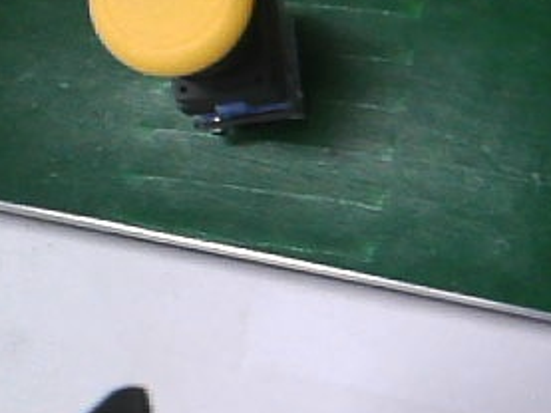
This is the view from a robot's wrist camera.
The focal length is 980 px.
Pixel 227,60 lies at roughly 9.6 inches from the camera.
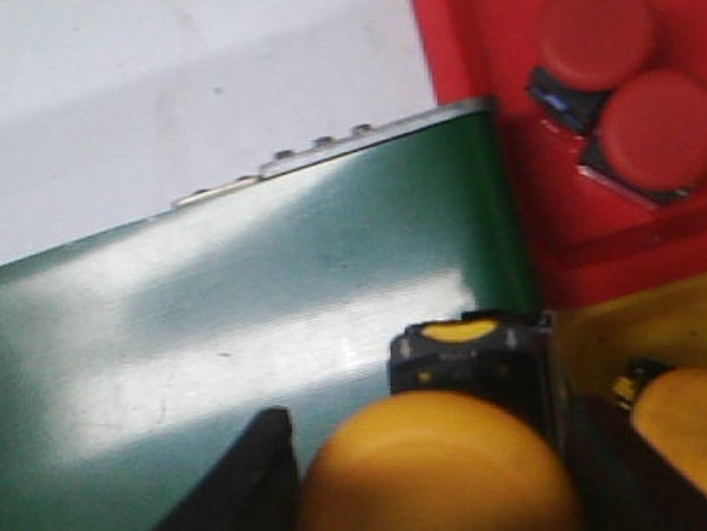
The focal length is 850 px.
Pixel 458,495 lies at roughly 3.8 inches from the camera.
